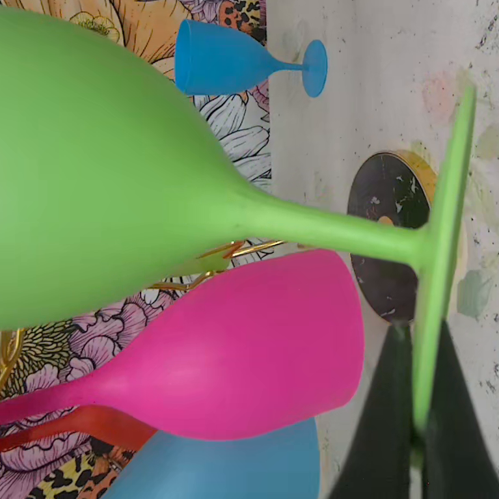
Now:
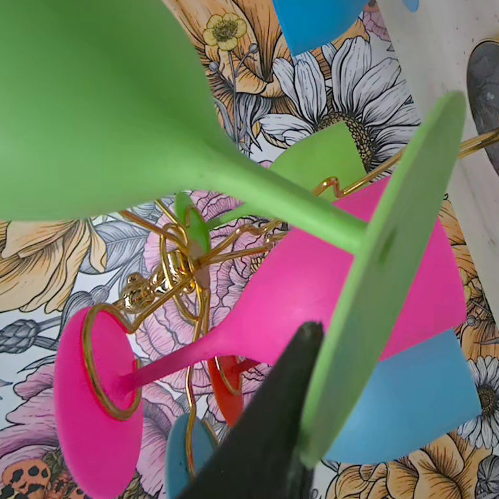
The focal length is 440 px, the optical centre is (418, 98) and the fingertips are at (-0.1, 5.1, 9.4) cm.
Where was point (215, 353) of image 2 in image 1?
[91, 400]
